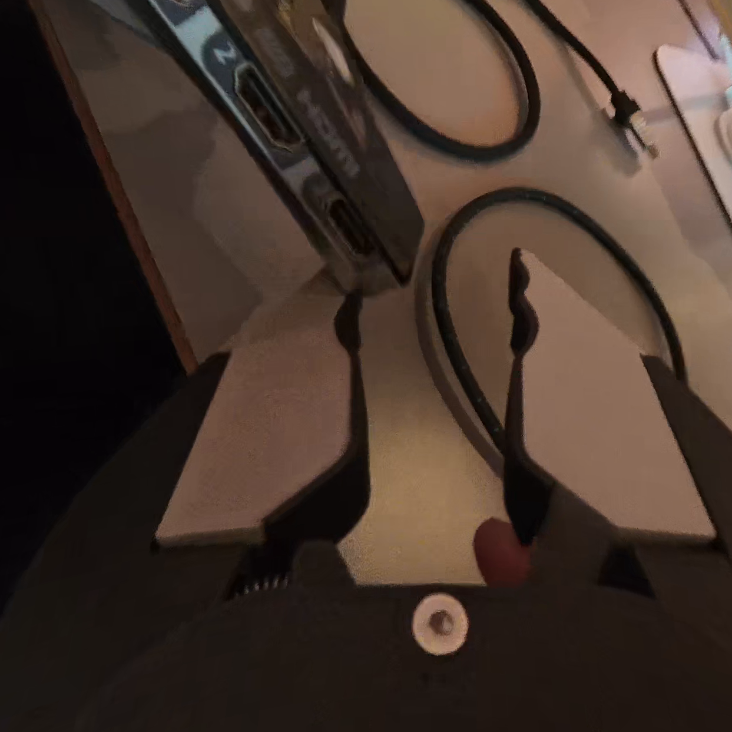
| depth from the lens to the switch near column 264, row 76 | 0.078 meters |
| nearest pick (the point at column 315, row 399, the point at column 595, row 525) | The point at column 595, row 525 |
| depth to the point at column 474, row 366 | 0.215 meters |
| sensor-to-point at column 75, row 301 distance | 0.308 meters |
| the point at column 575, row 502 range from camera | 0.066 meters |
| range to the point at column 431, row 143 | 0.232 meters |
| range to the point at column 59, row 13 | 0.181 meters |
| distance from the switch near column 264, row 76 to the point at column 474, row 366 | 0.161 meters |
